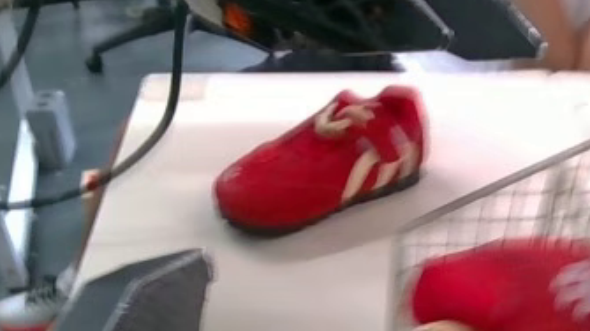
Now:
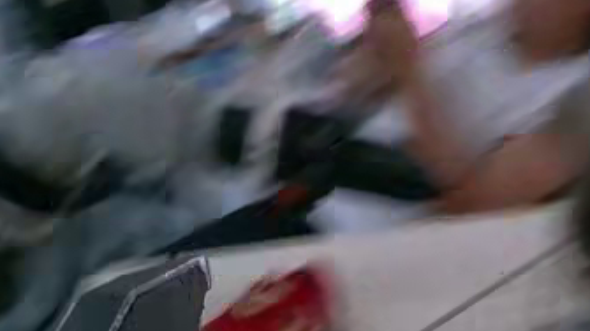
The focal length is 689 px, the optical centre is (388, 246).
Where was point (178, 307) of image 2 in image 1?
on the gripper
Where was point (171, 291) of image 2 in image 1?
on the gripper
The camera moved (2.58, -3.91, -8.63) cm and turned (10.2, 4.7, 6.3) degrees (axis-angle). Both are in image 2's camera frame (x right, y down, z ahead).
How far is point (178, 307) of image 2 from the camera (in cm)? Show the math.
Same point in image 1: it moves with the camera, so can't triangulate
Depth by eye ≈ 9.1 cm
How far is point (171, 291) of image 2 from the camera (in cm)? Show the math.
Same point in image 1: it moves with the camera, so can't triangulate
Depth by eye ≈ 8.9 cm
